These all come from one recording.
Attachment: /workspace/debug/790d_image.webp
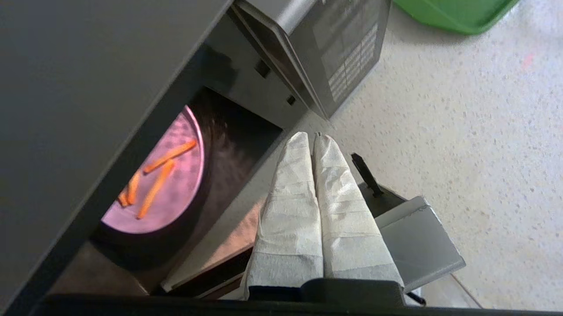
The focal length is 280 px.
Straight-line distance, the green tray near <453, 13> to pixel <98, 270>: sixty-three centimetres.
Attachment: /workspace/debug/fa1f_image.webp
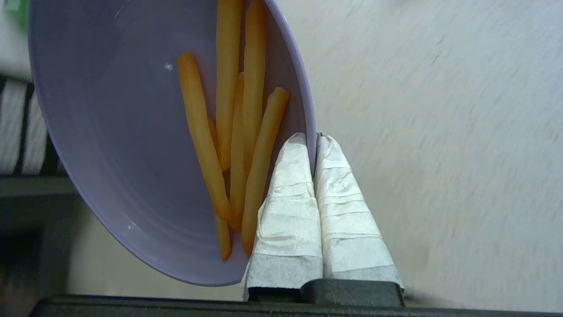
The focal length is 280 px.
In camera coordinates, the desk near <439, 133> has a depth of twenty-four centimetres.
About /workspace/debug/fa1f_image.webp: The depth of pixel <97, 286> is thirty-two centimetres.
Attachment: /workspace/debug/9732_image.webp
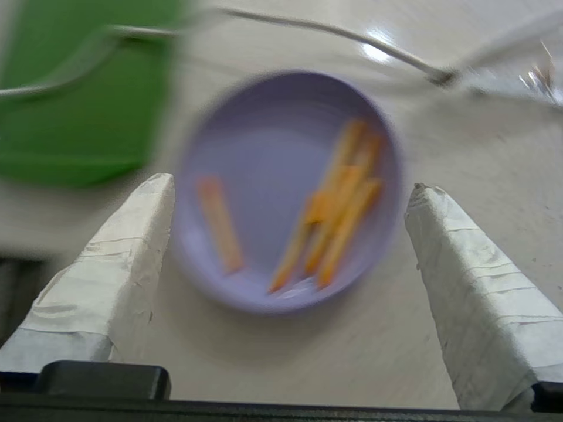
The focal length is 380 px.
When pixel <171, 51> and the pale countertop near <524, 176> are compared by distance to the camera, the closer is the pale countertop near <524, 176>.
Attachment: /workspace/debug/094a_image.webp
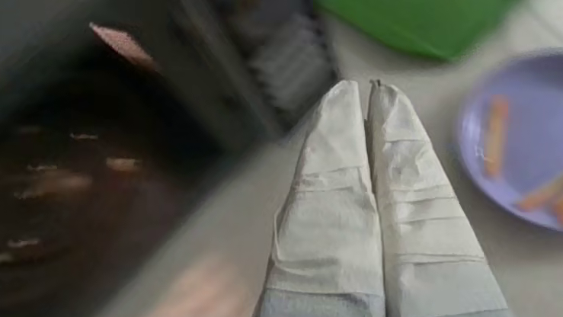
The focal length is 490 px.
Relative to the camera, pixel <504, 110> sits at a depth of forty-nine centimetres.
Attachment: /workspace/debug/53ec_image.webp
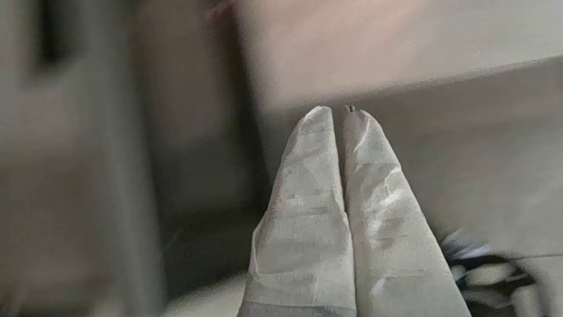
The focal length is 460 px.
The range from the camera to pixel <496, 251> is forty-seven centimetres.
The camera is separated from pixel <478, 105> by forty-six centimetres.
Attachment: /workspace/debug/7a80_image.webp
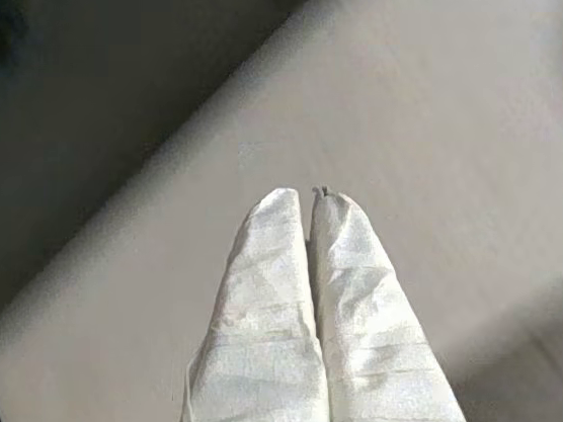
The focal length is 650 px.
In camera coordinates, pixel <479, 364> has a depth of thirty-eight centimetres.
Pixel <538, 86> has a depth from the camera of thirty-nine centimetres.
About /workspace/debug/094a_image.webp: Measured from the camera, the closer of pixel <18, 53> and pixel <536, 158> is pixel <18, 53>.
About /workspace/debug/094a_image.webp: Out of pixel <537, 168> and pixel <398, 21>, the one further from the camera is pixel <398, 21>.
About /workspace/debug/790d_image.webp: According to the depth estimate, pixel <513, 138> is thirty-four centimetres from the camera.
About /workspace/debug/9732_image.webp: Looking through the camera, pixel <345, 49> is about thirty-four centimetres away.
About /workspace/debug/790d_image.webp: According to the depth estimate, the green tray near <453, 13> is thirty-five centimetres from the camera.
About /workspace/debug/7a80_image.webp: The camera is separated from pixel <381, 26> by forty-two centimetres.
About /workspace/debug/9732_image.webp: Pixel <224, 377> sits thirty-one centimetres from the camera.
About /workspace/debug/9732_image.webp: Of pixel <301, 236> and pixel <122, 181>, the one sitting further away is pixel <122, 181>.
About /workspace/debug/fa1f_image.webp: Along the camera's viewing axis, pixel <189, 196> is twenty centimetres out.
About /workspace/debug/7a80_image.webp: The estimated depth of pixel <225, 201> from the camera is forty-four centimetres.
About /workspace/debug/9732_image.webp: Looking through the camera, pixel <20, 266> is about thirty-three centimetres away.
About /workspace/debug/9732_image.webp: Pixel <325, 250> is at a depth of thirty-one centimetres.
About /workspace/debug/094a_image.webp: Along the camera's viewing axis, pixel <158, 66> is thirty-seven centimetres out.
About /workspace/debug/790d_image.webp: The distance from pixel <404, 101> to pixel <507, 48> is thirteen centimetres.
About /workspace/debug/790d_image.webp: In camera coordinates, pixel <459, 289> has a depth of thirty-five centimetres.
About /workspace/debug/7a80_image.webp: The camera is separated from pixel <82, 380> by forty-five centimetres.
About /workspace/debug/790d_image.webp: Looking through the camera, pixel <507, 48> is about thirty-four centimetres away.
